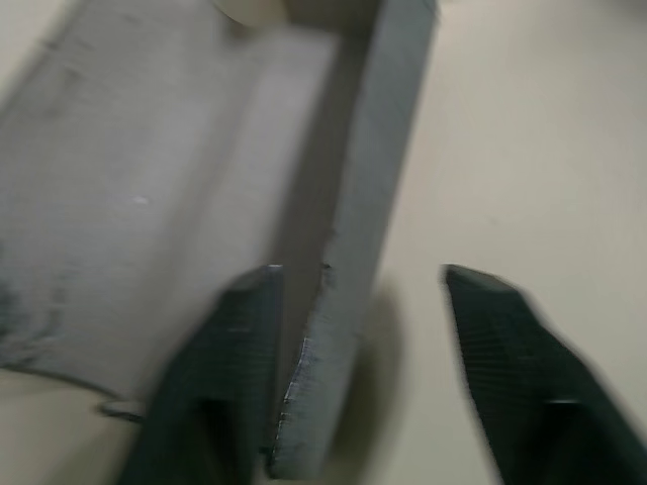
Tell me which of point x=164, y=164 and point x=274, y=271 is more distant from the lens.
Point x=164, y=164

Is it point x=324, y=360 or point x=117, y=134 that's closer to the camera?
Point x=324, y=360

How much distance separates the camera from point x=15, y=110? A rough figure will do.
12 cm

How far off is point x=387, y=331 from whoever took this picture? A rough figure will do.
12 cm

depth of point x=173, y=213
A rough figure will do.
15 cm

